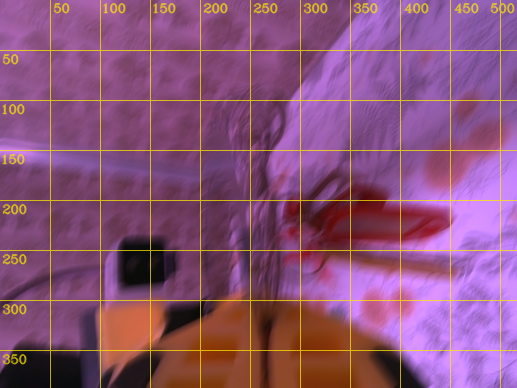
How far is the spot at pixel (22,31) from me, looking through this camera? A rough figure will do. 50 centimeters.
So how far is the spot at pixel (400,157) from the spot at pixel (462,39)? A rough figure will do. 12 centimeters.
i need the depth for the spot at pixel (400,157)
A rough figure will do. 35 centimeters.
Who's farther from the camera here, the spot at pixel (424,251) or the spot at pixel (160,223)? The spot at pixel (160,223).
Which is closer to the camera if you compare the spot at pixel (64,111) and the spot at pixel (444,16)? The spot at pixel (444,16).
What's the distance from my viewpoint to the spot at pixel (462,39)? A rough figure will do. 29 centimeters.
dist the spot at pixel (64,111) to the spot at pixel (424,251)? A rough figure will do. 74 centimeters.
